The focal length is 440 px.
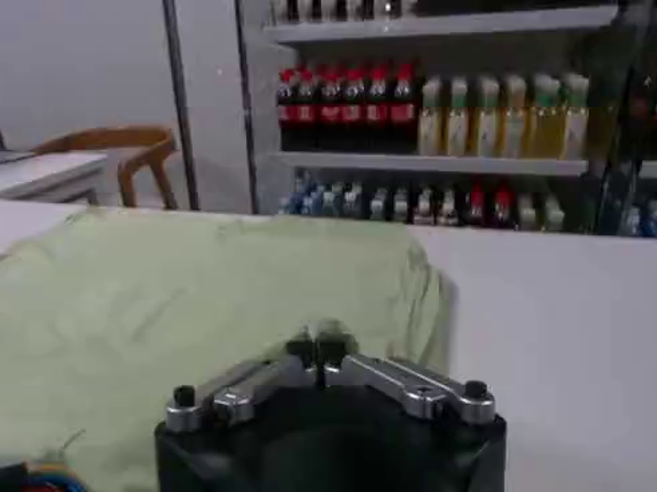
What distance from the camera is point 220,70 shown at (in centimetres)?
194.0

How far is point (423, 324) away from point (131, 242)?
0.41 metres

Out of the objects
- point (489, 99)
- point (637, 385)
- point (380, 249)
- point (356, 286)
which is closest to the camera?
point (637, 385)

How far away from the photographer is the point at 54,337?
1.275 feet

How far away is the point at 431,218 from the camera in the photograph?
133.8 cm

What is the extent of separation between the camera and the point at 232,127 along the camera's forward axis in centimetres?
202.4

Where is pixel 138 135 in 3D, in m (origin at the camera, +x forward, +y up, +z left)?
(1.837, 0.467, 0.805)

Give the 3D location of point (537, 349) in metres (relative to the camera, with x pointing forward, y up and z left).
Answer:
(0.365, -0.084, -0.169)

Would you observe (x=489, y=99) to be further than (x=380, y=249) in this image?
Yes

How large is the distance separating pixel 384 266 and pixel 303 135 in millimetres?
969

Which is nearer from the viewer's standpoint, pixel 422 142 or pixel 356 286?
pixel 356 286

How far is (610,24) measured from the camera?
1.11m

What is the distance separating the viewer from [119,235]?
61.4 cm

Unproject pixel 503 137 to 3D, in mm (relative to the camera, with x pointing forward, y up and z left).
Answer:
(1225, 294, -472)

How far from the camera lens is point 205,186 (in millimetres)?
2181

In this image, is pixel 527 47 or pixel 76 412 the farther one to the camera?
pixel 527 47

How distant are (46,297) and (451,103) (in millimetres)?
1108

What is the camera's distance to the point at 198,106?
2032 millimetres

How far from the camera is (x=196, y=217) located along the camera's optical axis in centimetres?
67.5

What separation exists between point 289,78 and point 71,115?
151.1 centimetres

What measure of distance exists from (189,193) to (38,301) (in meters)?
1.80

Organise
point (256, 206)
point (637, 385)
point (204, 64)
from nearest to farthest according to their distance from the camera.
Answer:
1. point (637, 385)
2. point (256, 206)
3. point (204, 64)

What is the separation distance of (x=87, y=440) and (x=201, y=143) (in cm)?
197.2
